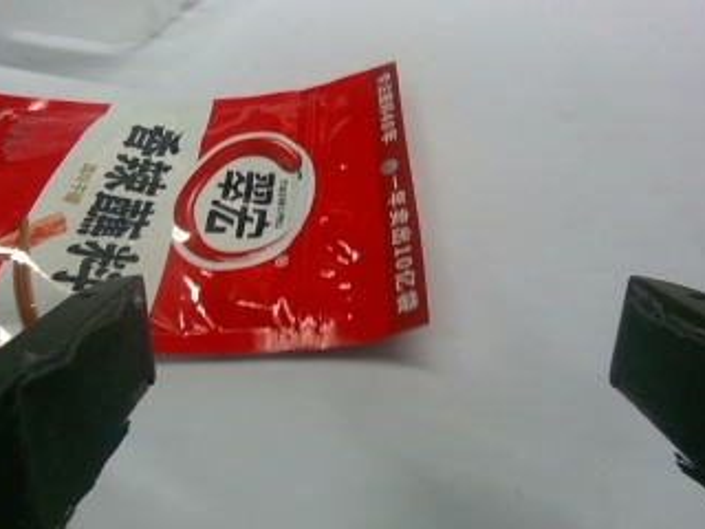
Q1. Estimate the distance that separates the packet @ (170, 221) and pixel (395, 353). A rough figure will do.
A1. About 11 cm apart.

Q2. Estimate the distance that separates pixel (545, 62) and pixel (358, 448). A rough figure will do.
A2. About 24 cm apart.

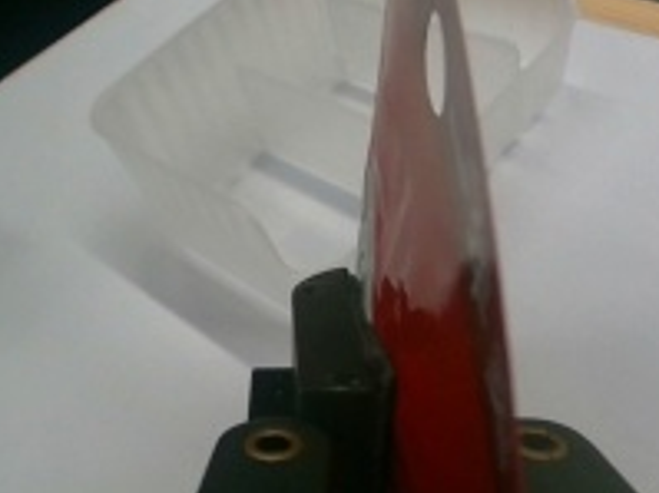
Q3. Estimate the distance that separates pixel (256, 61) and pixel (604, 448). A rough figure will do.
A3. About 27 cm apart.

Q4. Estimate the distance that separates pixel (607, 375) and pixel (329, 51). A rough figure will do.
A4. About 26 cm apart.

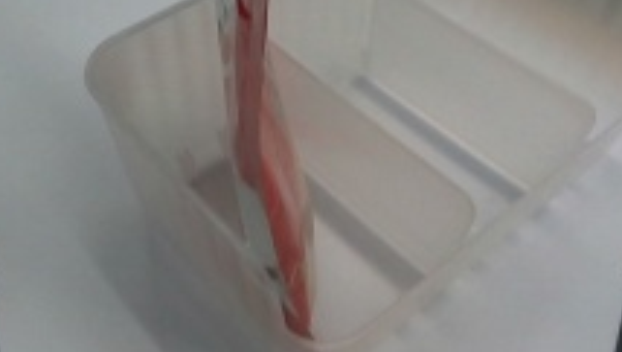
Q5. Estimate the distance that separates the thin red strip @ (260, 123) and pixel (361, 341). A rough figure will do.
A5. About 11 cm apart.

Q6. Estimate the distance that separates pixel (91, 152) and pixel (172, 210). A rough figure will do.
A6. About 11 cm apart.

